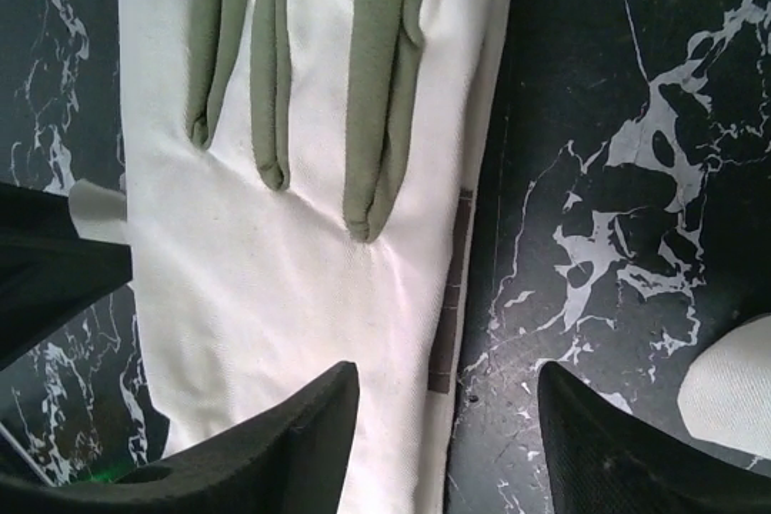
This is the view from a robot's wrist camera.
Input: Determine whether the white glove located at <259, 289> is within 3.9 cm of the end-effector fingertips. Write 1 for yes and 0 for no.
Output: 0
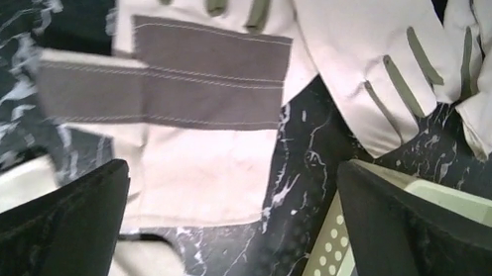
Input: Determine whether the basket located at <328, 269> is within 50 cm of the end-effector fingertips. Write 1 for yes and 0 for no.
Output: 1
